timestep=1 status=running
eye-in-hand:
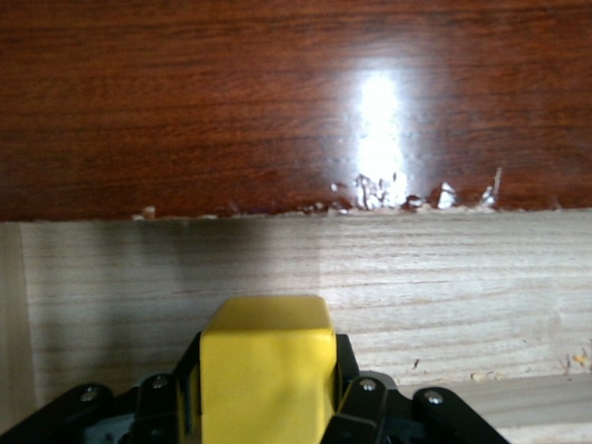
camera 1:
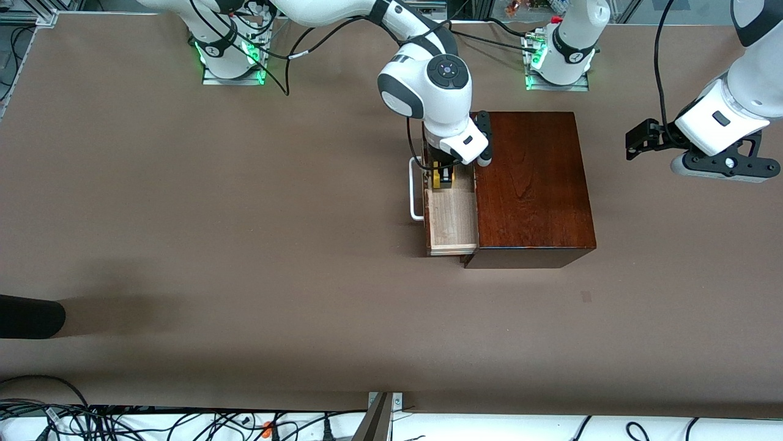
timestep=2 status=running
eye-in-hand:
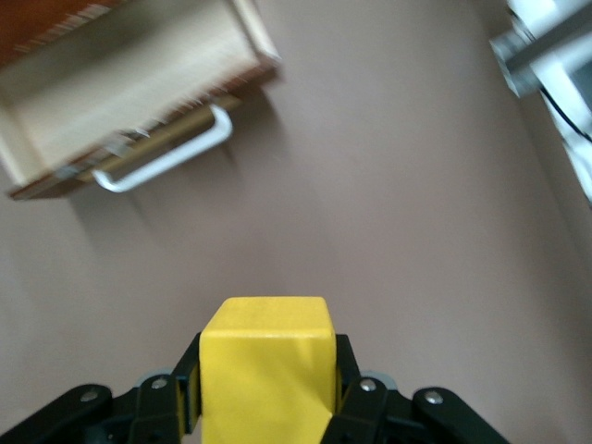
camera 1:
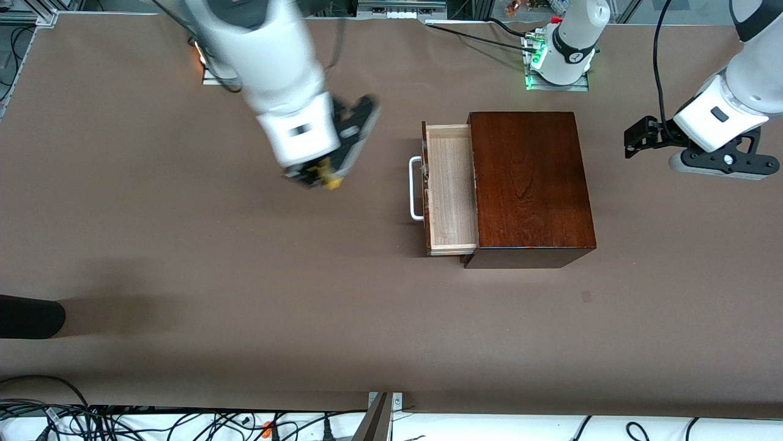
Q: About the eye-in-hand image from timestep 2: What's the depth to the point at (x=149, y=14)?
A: about 0.444 metres
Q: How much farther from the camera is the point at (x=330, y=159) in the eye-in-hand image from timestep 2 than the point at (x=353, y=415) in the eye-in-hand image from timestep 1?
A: 0.463 metres
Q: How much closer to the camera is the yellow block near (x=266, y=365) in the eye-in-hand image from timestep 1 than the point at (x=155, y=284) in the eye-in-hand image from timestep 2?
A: 0.448 metres
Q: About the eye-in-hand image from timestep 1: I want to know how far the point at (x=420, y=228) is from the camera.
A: about 0.184 metres
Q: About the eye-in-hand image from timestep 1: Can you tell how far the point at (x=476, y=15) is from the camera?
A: about 0.093 metres
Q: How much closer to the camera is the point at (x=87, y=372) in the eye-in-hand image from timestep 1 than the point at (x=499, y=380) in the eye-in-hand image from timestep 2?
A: 0.401 metres
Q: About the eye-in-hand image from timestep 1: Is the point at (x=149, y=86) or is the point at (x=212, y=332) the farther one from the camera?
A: the point at (x=212, y=332)
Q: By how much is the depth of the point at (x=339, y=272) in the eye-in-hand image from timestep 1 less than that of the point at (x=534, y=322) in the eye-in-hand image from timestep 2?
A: 0.388 metres
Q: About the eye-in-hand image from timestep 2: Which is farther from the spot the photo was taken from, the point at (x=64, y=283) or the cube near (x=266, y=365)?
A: the point at (x=64, y=283)
